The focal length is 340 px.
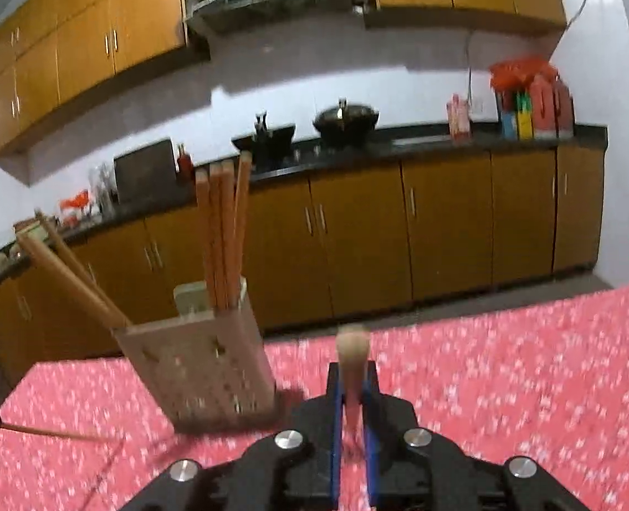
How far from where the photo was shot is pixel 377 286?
1.540 m

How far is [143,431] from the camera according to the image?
332 mm

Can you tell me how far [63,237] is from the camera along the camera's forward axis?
1457 mm

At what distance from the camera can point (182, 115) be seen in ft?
5.899

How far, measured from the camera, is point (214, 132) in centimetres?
183.7

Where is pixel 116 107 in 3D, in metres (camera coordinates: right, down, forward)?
(-1.277, -0.965, 1.760)

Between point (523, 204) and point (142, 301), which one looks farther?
point (142, 301)

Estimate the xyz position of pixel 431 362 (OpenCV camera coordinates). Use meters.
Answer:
(0.136, 0.124, 0.367)

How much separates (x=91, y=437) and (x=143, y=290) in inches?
52.09

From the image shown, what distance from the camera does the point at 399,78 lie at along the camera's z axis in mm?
1728

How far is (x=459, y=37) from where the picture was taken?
1617 mm

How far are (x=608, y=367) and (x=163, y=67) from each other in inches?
83.79

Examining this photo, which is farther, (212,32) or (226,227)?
(212,32)

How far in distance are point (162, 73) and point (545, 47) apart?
2.329 meters

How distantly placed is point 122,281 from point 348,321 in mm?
1149

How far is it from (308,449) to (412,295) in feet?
5.128

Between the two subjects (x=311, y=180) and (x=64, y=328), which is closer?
(x=311, y=180)

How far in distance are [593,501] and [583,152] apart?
5.795 ft

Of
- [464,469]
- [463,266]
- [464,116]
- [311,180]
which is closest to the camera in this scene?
[464,469]

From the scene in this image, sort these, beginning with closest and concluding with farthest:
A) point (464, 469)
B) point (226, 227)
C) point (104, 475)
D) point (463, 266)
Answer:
point (464, 469) < point (226, 227) < point (104, 475) < point (463, 266)

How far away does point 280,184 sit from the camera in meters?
1.373

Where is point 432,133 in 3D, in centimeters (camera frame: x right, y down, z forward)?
(66.6, -72.7, 181.4)

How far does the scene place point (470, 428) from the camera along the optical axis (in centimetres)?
26.3
